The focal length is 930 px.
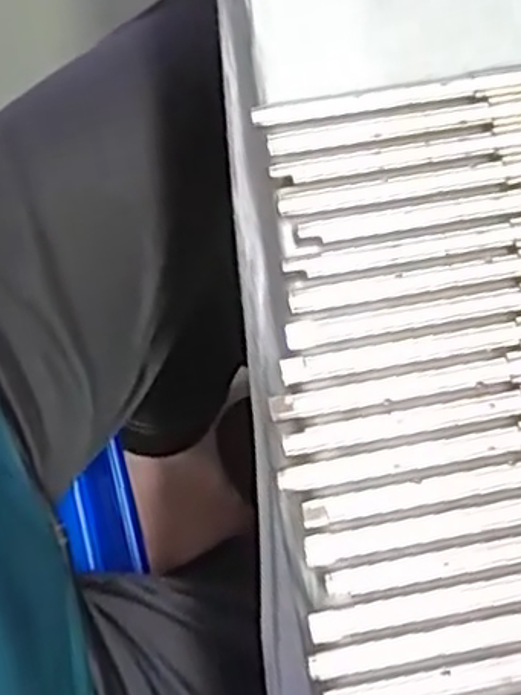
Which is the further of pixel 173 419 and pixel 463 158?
pixel 173 419

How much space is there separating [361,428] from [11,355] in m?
0.255

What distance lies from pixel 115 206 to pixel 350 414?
0.288 meters

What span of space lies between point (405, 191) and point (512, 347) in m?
0.058

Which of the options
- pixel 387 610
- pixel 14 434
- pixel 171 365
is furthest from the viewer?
pixel 171 365

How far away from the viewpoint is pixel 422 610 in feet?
0.918

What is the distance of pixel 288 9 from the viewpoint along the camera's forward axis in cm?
29.8

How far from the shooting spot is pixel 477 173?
290mm

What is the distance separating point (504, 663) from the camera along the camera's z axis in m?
0.279

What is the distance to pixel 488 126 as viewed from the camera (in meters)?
0.290

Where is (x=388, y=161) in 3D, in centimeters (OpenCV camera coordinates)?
(4.1, -6.0, 29.1)

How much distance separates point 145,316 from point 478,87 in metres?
0.292

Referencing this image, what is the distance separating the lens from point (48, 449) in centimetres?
49.1

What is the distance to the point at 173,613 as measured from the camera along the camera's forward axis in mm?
502

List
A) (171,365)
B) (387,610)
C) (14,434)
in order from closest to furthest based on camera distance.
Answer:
(387,610) < (14,434) < (171,365)

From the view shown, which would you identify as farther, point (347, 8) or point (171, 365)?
point (171, 365)

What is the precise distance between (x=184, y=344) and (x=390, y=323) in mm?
378

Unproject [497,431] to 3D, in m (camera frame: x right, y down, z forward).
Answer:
(0.070, 0.024, 0.283)

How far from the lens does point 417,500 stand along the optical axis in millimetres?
283

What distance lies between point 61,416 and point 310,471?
0.784ft

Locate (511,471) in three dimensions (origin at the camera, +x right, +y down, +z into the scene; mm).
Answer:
(74, 35, 282)

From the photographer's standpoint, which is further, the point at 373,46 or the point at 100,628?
the point at 100,628

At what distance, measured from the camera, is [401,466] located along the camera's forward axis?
283 millimetres
